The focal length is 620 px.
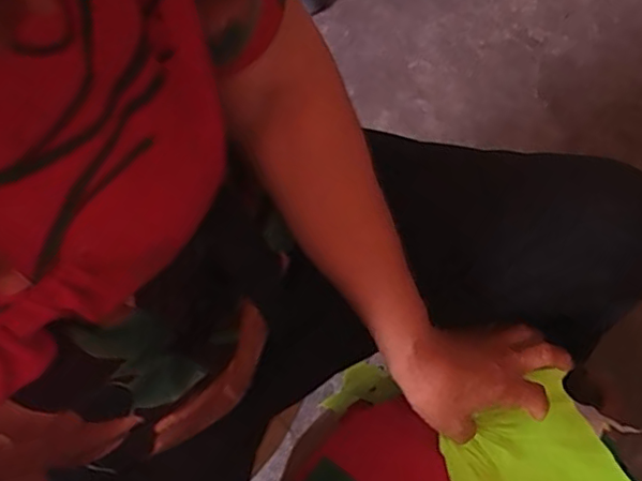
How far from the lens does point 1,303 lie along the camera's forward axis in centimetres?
26.2

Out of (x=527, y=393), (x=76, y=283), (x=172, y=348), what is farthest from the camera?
(x=527, y=393)

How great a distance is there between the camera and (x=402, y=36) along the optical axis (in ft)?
3.56

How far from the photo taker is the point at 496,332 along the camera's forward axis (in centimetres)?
47.9

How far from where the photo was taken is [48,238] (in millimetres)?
265

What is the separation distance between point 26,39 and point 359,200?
0.21 meters

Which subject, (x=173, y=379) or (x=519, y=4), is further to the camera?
(x=519, y=4)

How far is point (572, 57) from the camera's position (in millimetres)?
1046

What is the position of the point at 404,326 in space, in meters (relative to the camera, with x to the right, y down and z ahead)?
(0.059, 0.059, 0.419)

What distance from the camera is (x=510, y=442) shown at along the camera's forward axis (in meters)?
0.50

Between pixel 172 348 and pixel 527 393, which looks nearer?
pixel 172 348

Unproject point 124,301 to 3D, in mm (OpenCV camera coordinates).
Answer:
(-98, 32, 331)

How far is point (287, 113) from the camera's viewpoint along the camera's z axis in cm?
36.9

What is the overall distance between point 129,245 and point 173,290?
5.7 cm

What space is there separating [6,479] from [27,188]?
19.3 cm

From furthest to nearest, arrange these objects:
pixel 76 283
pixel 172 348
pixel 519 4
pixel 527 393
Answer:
pixel 519 4, pixel 527 393, pixel 172 348, pixel 76 283

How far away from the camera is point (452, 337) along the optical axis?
1.535ft

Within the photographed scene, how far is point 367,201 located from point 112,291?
0.16 metres

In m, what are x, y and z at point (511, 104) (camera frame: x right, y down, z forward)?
(0.323, -0.229, 1.014)

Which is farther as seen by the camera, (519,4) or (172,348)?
(519,4)

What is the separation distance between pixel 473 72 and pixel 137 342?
0.86m

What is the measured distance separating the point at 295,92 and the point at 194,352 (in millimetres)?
158

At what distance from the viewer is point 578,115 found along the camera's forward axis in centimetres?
98.9
